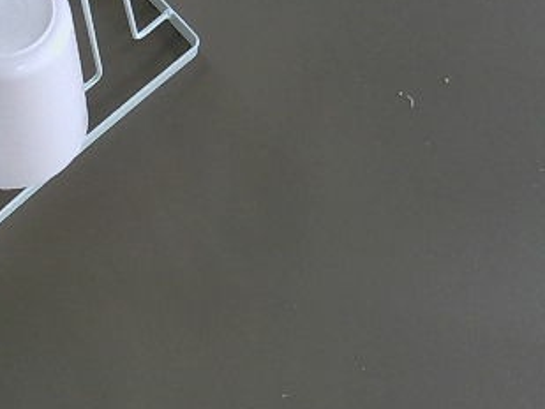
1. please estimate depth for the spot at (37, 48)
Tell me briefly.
From the lens, the spot at (37, 48) is about 30.2 centimeters away.
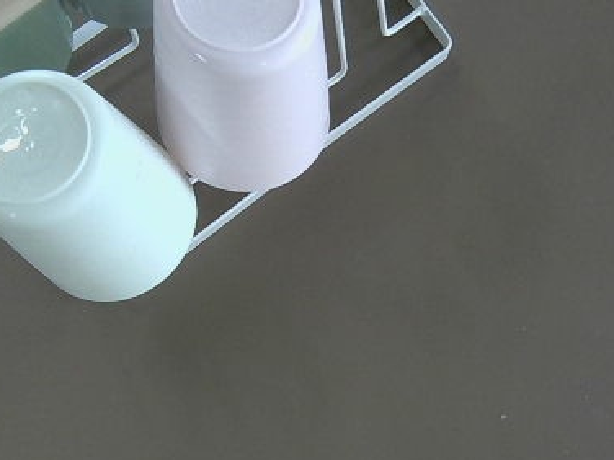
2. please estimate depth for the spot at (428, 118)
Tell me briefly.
From the lens, the spot at (428, 118) is about 42.6 centimeters away.
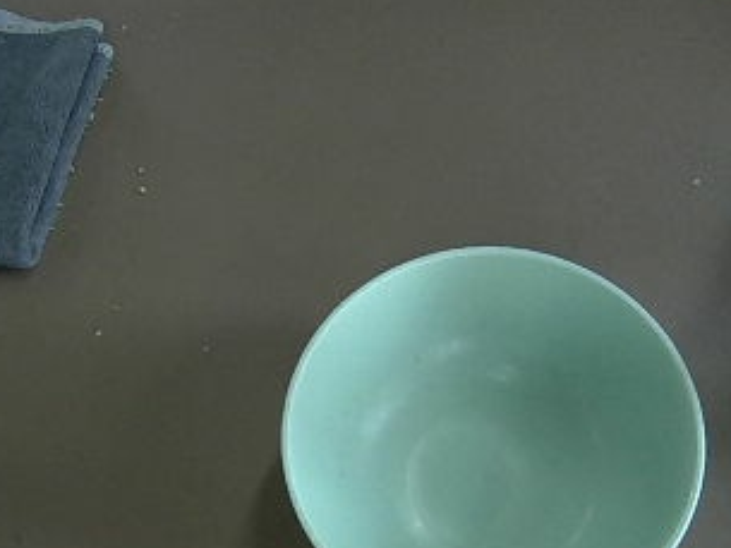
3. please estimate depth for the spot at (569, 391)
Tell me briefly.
From the lens, the spot at (569, 391) is about 39.8 centimeters away.
